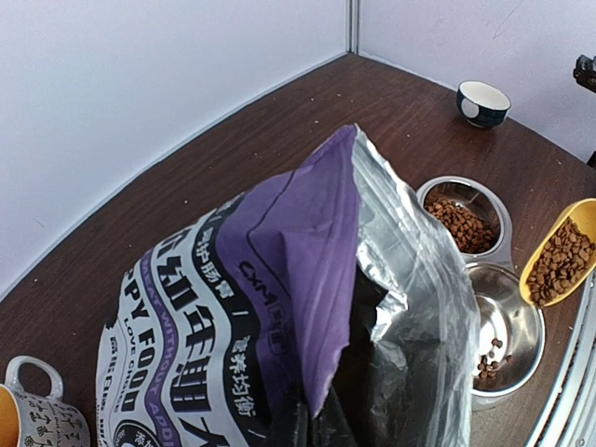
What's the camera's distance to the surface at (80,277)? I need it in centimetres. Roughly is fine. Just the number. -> 40
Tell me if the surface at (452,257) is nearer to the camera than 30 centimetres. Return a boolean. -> true
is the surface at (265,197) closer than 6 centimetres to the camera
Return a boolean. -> false
